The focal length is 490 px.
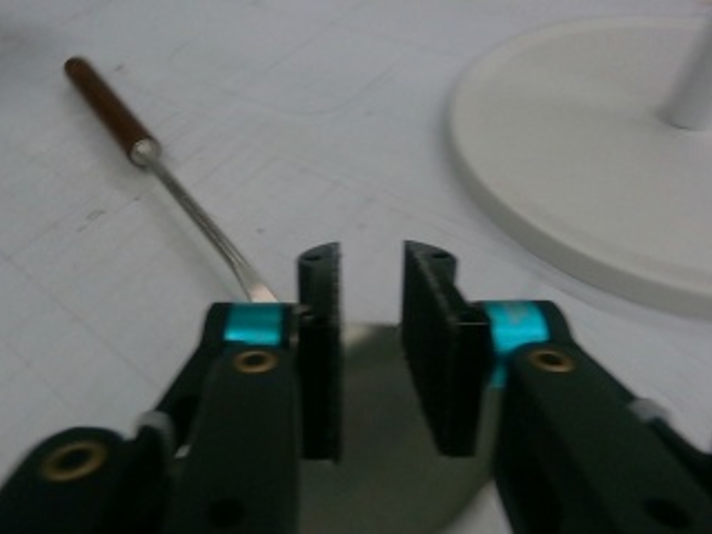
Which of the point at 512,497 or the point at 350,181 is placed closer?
the point at 512,497

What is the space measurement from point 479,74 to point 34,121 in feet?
0.854

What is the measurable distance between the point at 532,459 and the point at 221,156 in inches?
8.65

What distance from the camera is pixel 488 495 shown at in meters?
0.127

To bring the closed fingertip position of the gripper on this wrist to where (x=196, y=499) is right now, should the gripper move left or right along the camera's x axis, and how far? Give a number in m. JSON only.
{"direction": "left", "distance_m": 0.016}

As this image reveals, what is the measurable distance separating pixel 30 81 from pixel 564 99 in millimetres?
331

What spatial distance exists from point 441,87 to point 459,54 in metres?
0.039

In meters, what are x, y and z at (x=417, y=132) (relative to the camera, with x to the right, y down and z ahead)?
(0.031, -0.069, 0.251)

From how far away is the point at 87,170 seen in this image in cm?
24.4

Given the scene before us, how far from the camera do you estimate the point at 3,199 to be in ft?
0.762

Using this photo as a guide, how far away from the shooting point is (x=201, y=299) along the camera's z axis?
18.8cm

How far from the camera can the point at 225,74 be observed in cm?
29.8

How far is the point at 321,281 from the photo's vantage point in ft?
0.296

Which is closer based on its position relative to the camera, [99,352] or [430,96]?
[99,352]

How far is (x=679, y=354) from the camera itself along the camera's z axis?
0.551 ft

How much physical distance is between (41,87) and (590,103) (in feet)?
1.078

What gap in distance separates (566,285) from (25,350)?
0.207 meters

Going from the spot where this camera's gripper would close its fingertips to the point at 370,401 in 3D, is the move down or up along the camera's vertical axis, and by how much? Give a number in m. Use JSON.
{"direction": "down", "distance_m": 0.038}

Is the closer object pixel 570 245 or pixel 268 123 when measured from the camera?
pixel 570 245

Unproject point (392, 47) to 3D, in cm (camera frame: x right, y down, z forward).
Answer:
(2.3, -13.9, 30.8)

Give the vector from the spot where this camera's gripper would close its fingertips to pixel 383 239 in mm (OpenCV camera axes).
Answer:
(10, -18, 92)

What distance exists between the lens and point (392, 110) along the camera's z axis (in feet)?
0.868

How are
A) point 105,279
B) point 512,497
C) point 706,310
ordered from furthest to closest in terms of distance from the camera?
point 105,279 > point 706,310 > point 512,497

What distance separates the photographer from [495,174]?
0.691ft

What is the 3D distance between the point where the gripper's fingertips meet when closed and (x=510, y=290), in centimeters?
9.3

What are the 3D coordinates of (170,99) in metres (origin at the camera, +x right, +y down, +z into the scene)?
(-0.113, -0.102, 0.284)

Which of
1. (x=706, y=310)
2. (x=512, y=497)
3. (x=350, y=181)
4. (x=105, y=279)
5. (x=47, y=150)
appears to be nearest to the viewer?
(x=512, y=497)
